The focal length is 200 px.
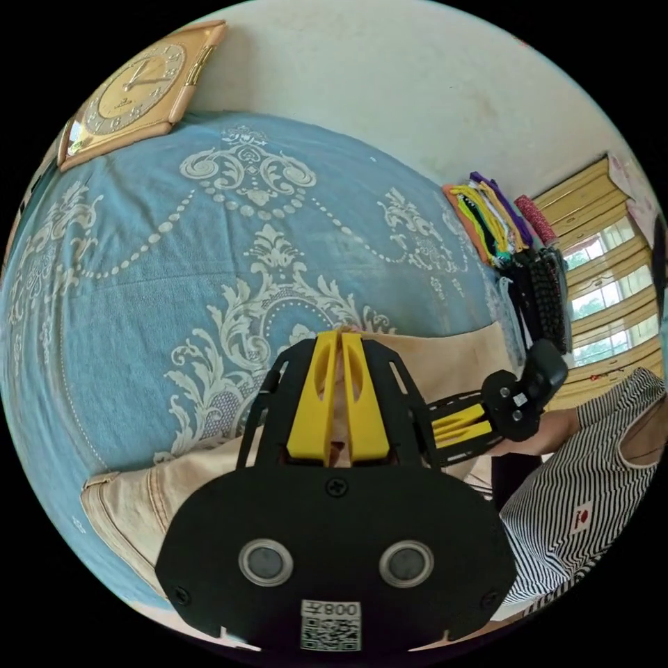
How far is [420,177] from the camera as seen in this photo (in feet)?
2.640

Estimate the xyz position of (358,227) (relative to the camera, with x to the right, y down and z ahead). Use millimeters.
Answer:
(50, -263, 414)

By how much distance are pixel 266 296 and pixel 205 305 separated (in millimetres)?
88

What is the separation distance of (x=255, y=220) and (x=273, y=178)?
154mm

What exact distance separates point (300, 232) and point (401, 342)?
0.915 feet

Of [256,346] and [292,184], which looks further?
[292,184]

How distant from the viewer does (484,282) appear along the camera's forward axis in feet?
2.539

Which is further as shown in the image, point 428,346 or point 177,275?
point 428,346

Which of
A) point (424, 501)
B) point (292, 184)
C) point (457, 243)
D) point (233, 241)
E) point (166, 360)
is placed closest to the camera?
point (424, 501)

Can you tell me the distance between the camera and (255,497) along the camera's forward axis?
0.043 m

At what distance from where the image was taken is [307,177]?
0.383 metres

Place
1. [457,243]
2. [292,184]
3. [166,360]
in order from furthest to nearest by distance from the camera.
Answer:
[457,243], [292,184], [166,360]

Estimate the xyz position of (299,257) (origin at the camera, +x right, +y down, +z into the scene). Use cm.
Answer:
(-6.5, -14.3, 31.9)

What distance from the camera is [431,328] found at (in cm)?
44.3

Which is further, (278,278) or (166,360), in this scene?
(278,278)

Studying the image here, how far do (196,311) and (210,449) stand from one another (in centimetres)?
17.7

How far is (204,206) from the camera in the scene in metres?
0.250

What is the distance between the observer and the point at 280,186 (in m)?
0.338

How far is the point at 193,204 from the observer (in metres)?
0.239

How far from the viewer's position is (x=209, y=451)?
0.179 metres

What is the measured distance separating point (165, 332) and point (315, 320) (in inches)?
8.57

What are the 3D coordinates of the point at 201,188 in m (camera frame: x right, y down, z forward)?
(-0.259, -0.290, 0.251)

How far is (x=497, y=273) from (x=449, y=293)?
2.593 feet
